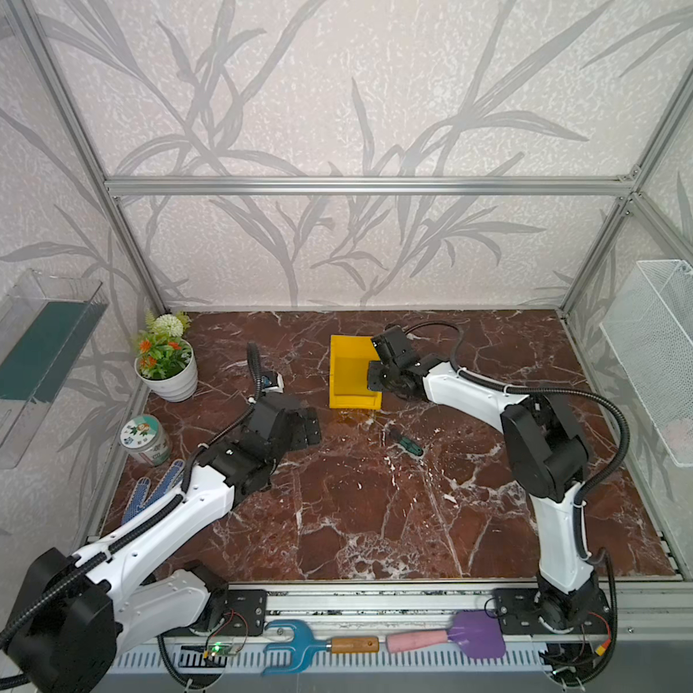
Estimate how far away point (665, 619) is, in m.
0.75
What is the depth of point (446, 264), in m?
1.17
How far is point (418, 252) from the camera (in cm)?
114.1
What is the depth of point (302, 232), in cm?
108.5
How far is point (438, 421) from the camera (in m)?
1.01
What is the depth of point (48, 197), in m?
0.81
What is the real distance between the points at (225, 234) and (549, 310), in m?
0.94
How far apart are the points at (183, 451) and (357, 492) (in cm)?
40.1
